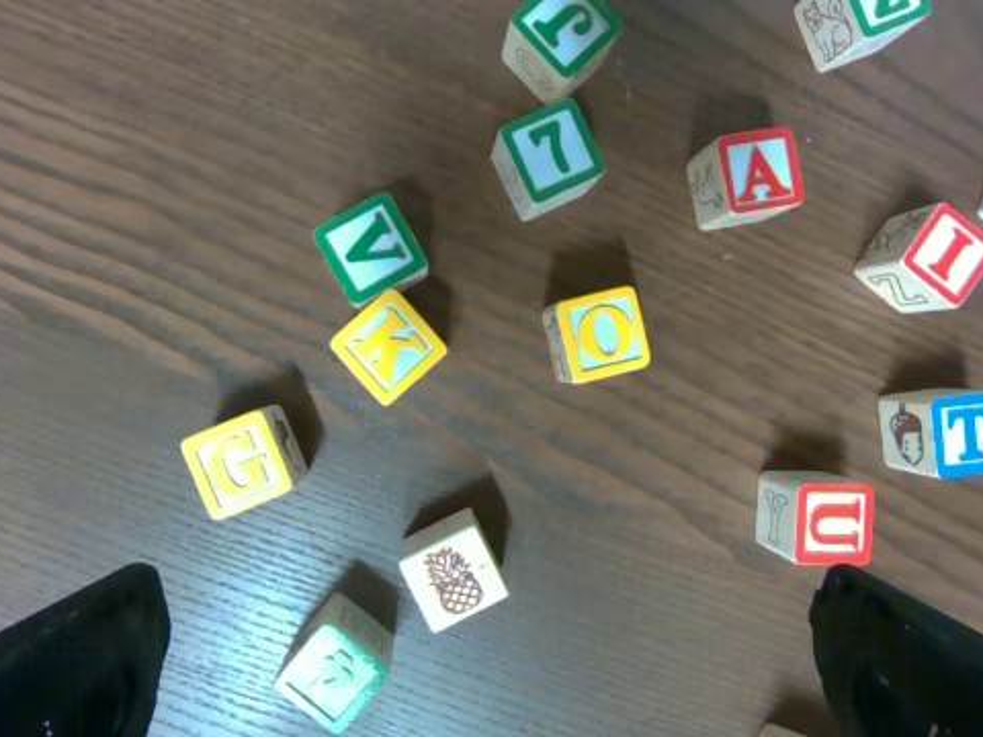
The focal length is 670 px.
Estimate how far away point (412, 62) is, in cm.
26.1
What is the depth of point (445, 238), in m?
0.262
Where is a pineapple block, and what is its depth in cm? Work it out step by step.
Location: (449, 564)
Edge pixels: (429, 527), (472, 615)
Apparent size = sqrt((472 - 429)**2 + (615 - 527)**2) = 98 px
True size ~ 3.5 cm
Distance = focal length * true size / apparent size = 670 * 3.5 / 98 = 23.9 cm
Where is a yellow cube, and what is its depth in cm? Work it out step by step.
Location: (390, 349)
Edge pixels: (355, 376), (421, 317)
Apparent size = sqrt((421 - 355)**2 + (376 - 317)**2) = 89 px
True size ~ 3.0 cm
Distance = focal length * true size / apparent size = 670 * 3.0 / 89 = 22.6 cm
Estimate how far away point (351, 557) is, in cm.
26.0
